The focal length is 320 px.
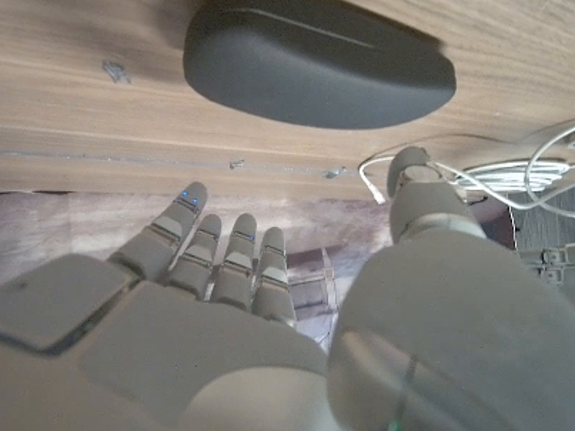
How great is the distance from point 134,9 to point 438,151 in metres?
0.395

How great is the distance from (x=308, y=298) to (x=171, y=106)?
58.3cm

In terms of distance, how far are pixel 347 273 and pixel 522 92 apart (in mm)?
587

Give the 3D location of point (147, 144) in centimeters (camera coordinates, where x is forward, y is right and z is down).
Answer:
(33.4, -15.3, -7.1)

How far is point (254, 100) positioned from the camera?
0.171 m

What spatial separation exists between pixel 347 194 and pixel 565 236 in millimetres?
1664

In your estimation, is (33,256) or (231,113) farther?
(33,256)

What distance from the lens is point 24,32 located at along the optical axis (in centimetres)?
14.9

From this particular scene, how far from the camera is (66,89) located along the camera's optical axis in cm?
20.5

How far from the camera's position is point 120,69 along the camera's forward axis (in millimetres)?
189

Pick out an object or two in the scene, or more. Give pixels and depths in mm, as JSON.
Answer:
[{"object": "case", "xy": [318, 62], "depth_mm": 149}]

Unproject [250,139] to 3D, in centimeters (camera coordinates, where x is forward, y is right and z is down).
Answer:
(33.9, -4.1, -7.5)

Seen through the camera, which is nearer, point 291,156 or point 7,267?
point 291,156

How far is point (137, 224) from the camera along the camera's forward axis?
2.002 ft

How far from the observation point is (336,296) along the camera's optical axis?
30.78 inches

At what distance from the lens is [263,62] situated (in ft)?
0.465

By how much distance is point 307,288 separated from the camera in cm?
75.2

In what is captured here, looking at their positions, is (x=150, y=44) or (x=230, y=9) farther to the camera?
(x=150, y=44)
